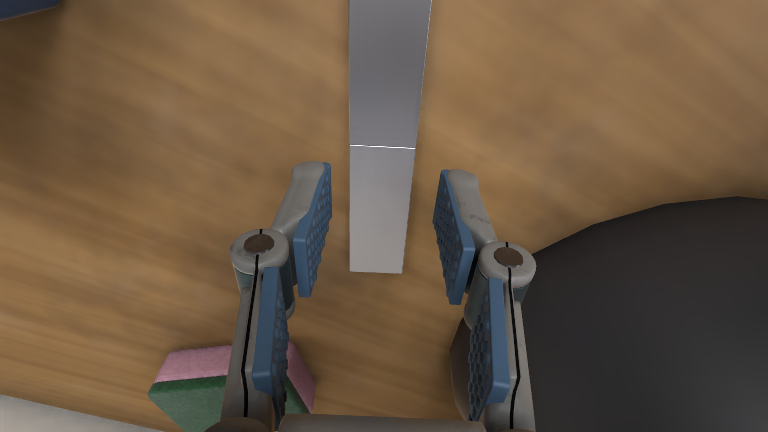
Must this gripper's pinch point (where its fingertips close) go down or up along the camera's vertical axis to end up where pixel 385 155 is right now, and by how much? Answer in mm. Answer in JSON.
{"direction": "up", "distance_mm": 27}

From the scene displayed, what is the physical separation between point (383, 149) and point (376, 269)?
0.076m

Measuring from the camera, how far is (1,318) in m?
0.254

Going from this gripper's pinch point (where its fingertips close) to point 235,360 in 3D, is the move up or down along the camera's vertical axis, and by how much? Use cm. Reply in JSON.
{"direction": "down", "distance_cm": 3.2}

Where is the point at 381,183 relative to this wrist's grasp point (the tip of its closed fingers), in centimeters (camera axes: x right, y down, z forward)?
(-0.1, -1.5, 4.8)

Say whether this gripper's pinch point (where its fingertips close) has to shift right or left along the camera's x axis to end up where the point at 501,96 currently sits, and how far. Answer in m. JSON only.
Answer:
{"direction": "right", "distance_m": 0.049}

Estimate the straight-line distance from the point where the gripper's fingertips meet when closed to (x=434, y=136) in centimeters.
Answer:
5.5

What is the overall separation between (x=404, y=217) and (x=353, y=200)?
0.028 metres

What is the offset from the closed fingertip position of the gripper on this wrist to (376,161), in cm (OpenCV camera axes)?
(-0.3, -2.5, 4.1)

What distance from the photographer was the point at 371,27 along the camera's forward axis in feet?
0.470

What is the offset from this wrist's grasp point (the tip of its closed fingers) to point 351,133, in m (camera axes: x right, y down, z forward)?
(-0.014, -0.036, 0.032)

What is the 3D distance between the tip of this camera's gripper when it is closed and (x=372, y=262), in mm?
84

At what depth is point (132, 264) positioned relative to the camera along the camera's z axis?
22.3 centimetres

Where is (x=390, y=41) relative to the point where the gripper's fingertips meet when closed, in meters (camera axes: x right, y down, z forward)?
(0.003, -0.066, 0.010)

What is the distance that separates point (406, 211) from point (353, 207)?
0.027 metres

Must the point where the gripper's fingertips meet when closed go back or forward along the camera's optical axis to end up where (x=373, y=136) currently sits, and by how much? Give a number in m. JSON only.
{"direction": "forward", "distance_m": 0.033}

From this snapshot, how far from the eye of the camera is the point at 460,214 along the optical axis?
0.389 feet

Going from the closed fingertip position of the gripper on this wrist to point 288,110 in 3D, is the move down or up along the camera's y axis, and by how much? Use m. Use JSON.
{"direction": "up", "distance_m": 0.045}

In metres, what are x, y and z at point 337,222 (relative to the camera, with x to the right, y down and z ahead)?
(-0.024, 0.003, 0.203)

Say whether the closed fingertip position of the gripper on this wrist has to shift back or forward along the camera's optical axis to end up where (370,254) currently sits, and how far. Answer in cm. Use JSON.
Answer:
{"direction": "forward", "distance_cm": 7.6}
